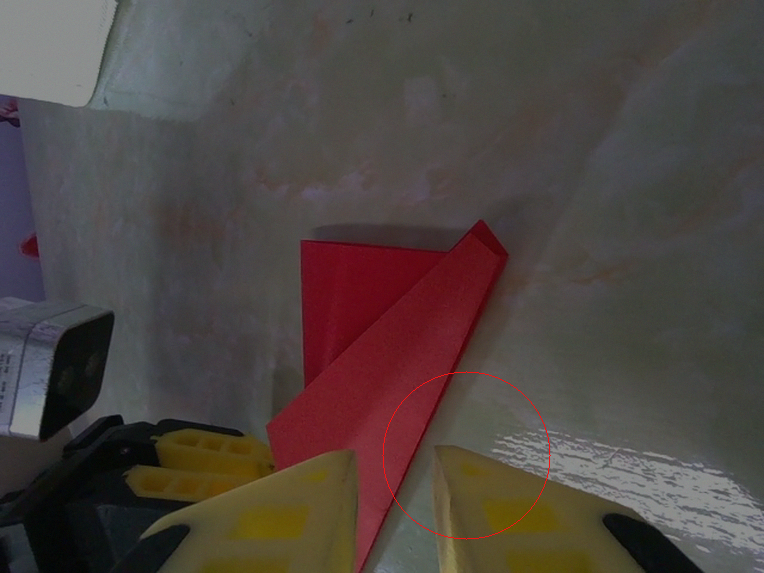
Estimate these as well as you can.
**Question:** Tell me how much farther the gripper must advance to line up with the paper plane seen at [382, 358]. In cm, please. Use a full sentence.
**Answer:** The fingertips would draw even with the paper plane seen at [382, 358] after a forward move of 5.9 centimeters.

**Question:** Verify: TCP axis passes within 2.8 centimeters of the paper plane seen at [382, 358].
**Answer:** yes

